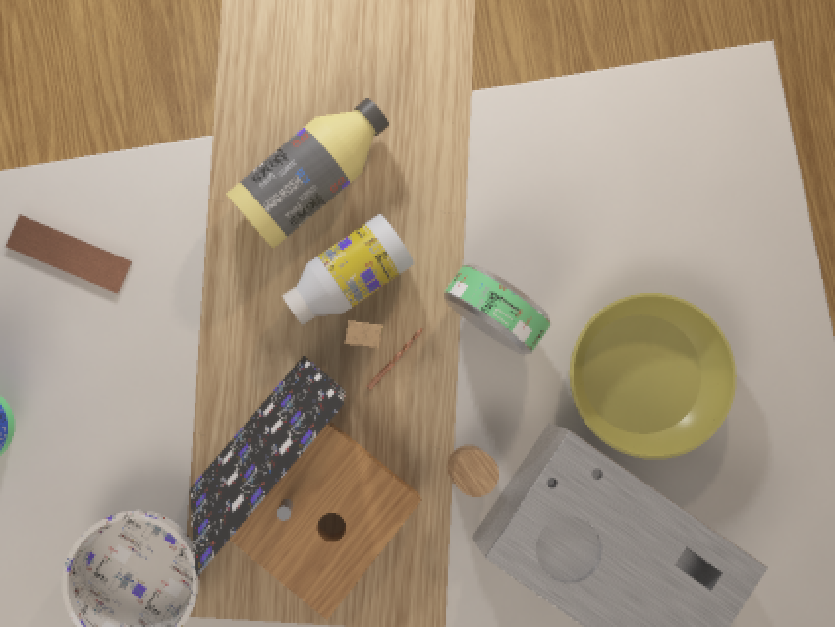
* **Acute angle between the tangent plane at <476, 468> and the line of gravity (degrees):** 90
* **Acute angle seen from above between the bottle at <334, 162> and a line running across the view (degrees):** 41
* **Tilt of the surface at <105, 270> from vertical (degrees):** 90
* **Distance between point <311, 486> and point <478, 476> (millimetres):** 135
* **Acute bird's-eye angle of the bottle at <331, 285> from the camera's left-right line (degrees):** 35
